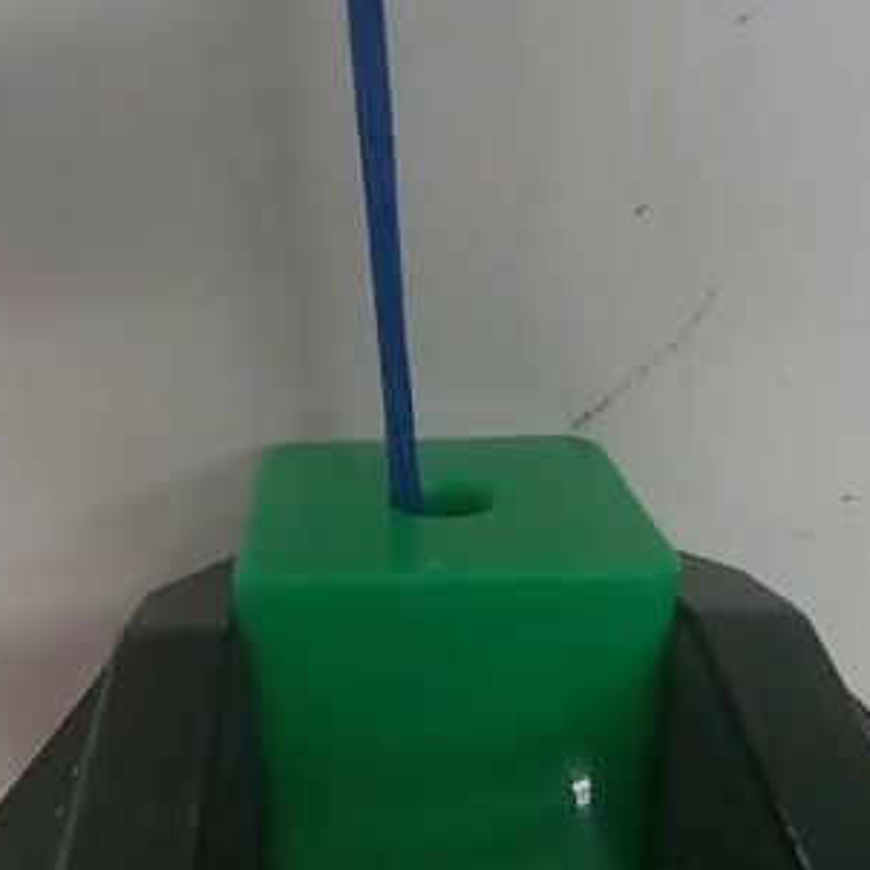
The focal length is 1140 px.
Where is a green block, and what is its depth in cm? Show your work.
Location: (456, 661)
Edges: (256, 689), (660, 678)
Size in pixels = √((660 − 256)² + (689 − 678)²) = 404 px
Physical size ≈ 2.7 cm
Distance from the camera = focal length × physical size ÷ size in pixels = 1140 × 2.7 ÷ 404 = 7.6 cm
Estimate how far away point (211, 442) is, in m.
0.101
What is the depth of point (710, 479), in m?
0.104
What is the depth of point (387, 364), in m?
0.087
